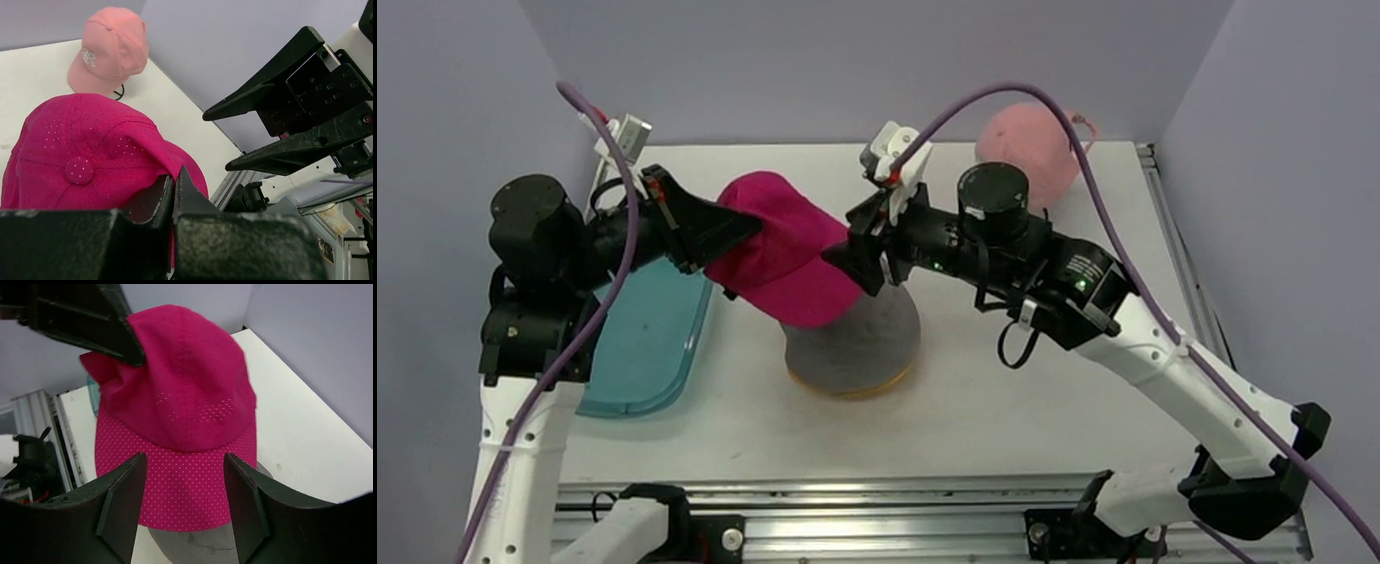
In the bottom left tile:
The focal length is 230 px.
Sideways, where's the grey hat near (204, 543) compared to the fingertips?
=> Right by 2.7 centimeters
